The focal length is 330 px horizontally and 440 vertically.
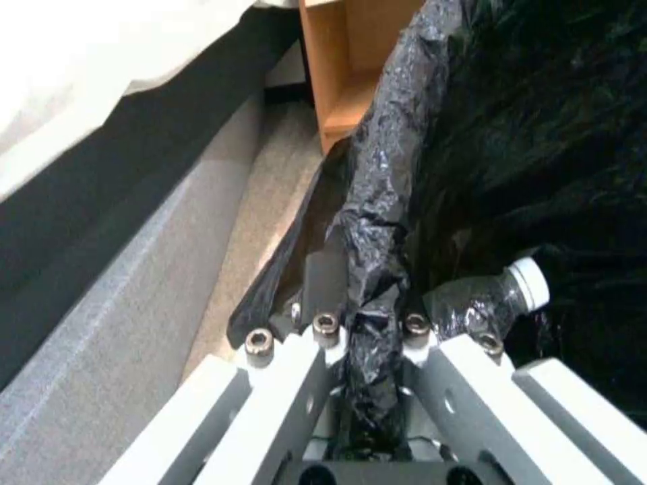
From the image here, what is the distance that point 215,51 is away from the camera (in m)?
0.505

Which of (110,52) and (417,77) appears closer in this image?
(417,77)

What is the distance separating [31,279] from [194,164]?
0.264 meters

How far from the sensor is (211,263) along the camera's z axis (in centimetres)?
58.4

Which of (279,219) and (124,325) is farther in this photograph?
(279,219)

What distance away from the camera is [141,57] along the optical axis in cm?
34.1

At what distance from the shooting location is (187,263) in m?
0.503

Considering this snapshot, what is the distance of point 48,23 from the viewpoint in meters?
0.255

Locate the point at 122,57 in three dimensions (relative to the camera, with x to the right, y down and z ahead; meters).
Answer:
(-0.199, -0.138, 0.320)

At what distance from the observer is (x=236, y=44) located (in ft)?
1.842

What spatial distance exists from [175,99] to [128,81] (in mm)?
109

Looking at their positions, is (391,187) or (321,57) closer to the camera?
(391,187)

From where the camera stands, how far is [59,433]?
0.306 m

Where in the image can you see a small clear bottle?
[488, 297]

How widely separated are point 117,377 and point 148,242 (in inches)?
4.92

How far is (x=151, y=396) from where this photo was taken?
0.418 metres

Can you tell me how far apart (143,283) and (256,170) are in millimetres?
486

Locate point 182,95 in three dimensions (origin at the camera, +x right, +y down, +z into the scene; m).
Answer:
(-0.196, -0.154, 0.450)
